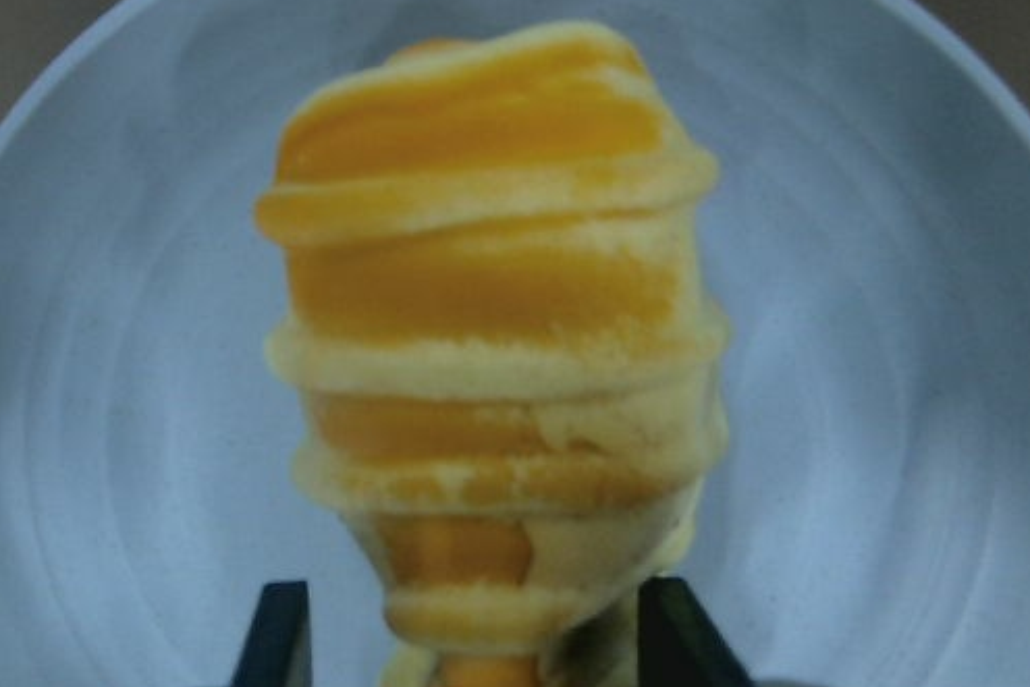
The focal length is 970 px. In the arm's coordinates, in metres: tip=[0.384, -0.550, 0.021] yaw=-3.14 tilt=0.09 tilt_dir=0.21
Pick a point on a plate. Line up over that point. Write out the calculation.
Plate: pixel (98, 505)
Spot straight below the gripper: (471, 629)
Gap right in the picture ≈ -0.069 m
Gap up in the picture ≈ 0.015 m
Picture right, in the arm's axes = (cos(yaw), sin(yaw)) = (cos(-3.14), sin(-3.14)) = (-1.000, -0.002)
Picture up, in the arm's axes = (-sin(yaw), cos(yaw)) = (0.002, -1.000)
Move = gap right × picture right + gap up × picture up = -0.069 × (-1.000, -0.002) + 0.015 × (0.002, -1.000) = (0.069, -0.015) m
Goal = tip + move = (0.384, -0.550) + (0.069, -0.015) = (0.453, -0.565) m
Length of the move = √(0.069² + (-0.015)²) = 0.071 m
Already lined up (within 0.02 m)? 0.071 ≥ 0.02, so no
